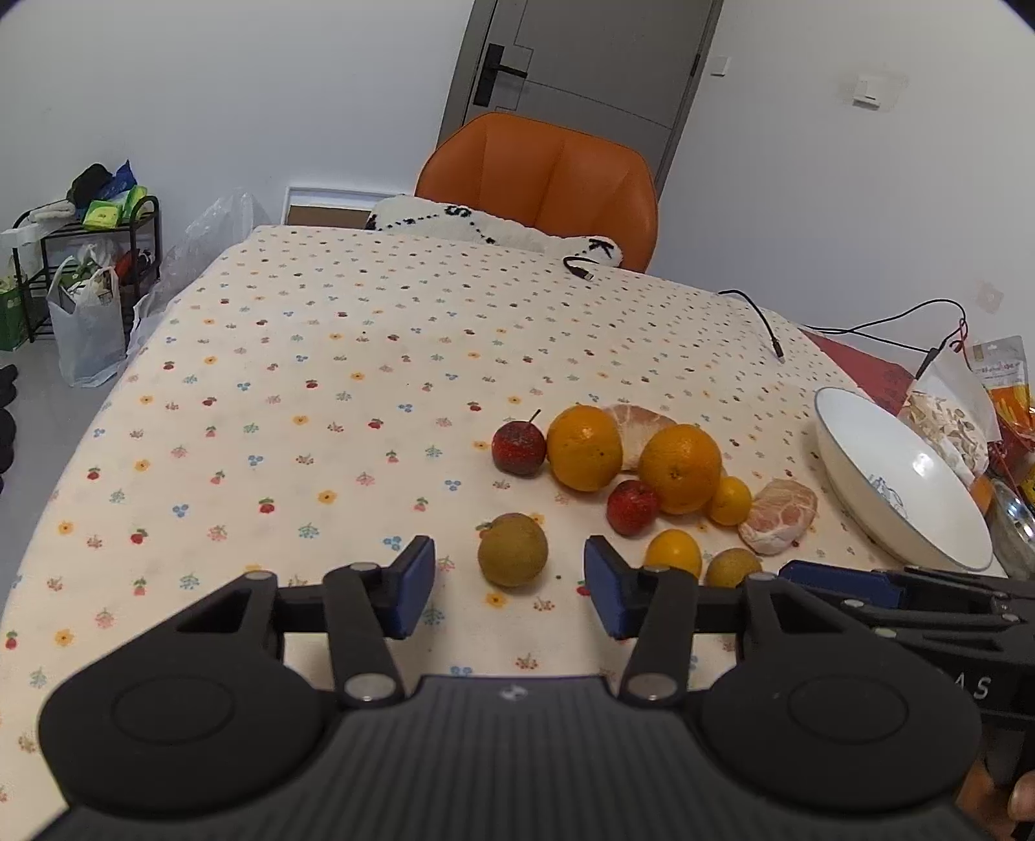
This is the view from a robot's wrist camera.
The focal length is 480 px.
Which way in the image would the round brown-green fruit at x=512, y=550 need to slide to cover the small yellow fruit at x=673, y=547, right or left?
right
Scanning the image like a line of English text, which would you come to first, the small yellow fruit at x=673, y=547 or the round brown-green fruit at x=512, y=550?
the round brown-green fruit
